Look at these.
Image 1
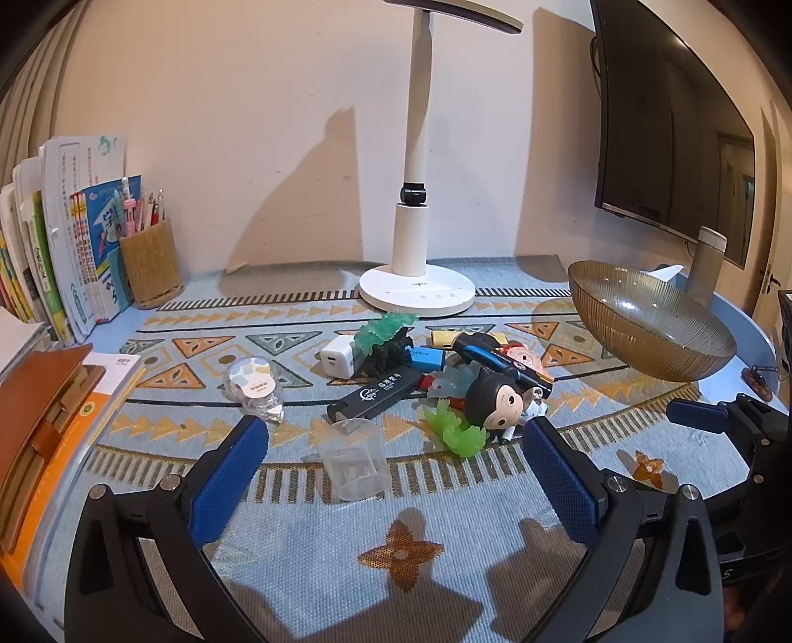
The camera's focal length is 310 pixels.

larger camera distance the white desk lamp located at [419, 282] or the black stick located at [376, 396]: The white desk lamp.
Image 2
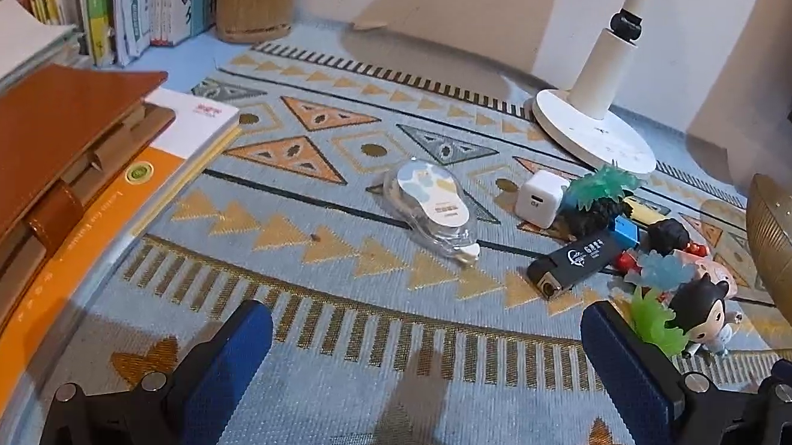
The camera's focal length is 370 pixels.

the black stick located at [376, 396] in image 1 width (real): 0.023 m.
